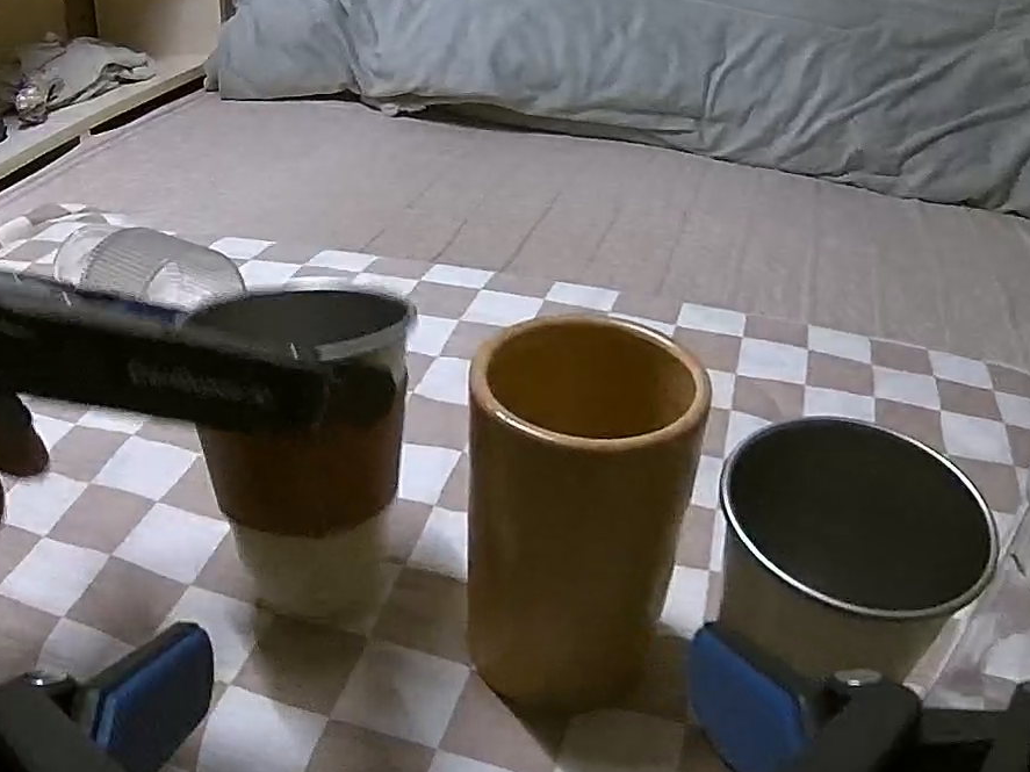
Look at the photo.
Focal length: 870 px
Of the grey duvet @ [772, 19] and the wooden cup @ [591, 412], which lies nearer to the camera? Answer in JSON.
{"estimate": "wooden cup"}

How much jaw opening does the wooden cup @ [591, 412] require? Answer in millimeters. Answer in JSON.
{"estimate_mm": 63}

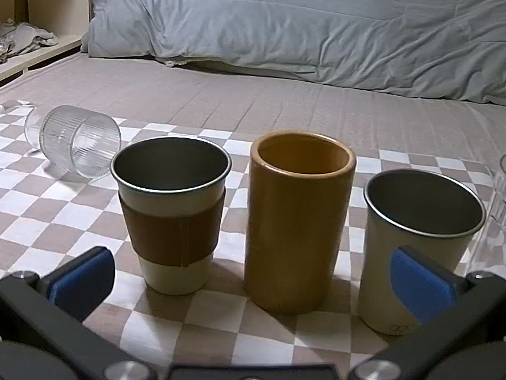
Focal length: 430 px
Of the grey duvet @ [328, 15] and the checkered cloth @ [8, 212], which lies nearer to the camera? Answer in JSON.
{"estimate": "checkered cloth"}

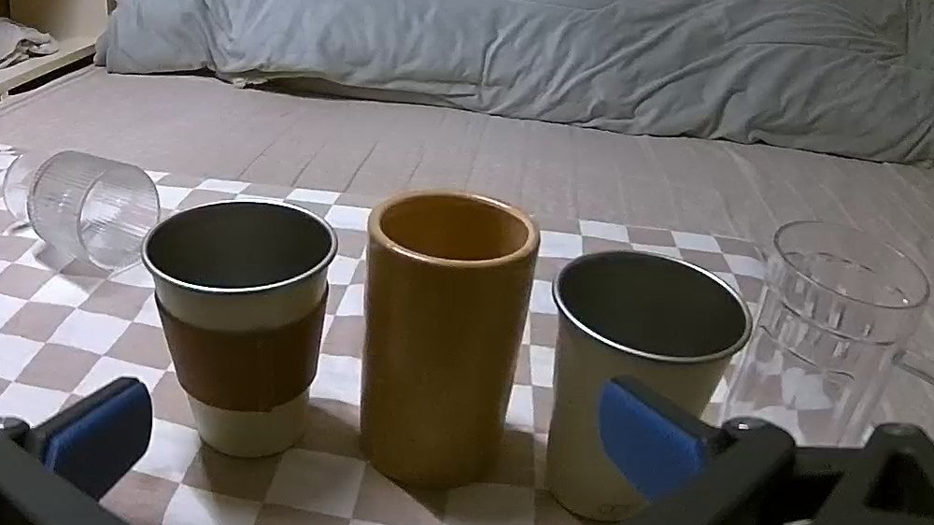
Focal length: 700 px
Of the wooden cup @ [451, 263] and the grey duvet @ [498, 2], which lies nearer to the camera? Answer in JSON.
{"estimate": "wooden cup"}

